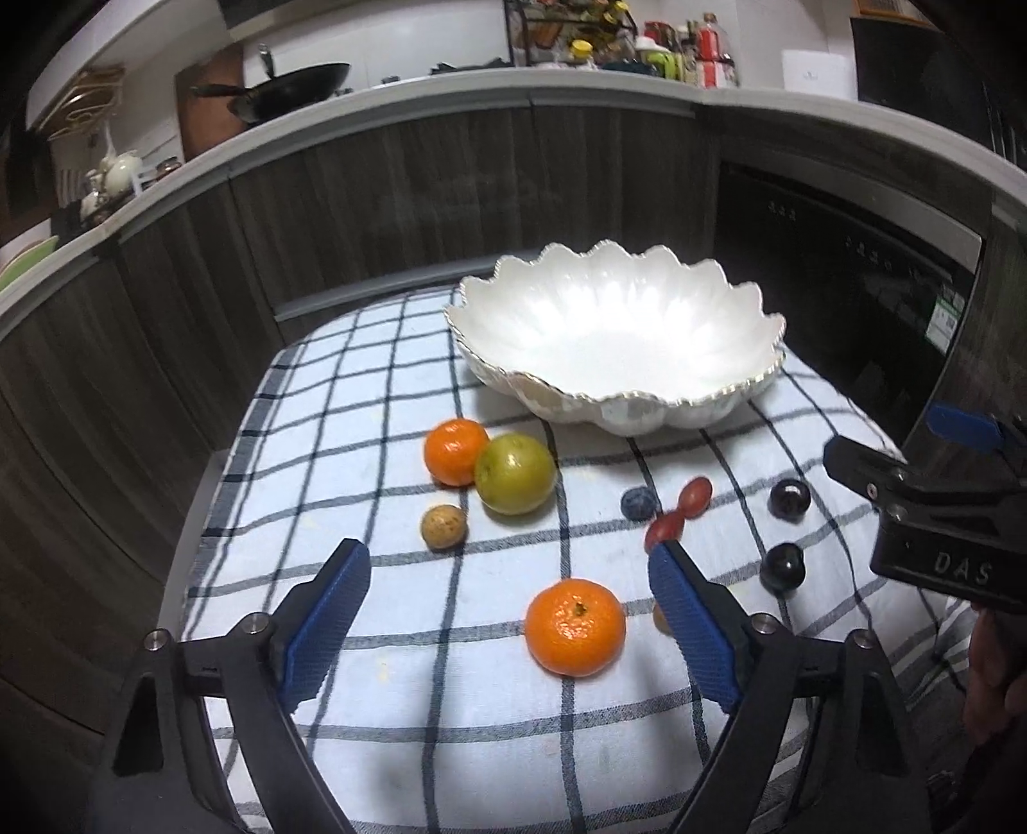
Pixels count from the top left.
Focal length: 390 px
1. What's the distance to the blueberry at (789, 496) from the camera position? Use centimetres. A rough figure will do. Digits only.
20
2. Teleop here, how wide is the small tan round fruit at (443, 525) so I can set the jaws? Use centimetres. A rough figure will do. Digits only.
3
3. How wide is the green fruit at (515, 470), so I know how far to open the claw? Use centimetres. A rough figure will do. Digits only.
5
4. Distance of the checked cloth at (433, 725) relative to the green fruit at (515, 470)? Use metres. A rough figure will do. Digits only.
0.14
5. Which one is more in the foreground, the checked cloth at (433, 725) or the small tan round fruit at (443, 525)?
checked cloth
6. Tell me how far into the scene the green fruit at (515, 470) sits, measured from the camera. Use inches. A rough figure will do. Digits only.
8
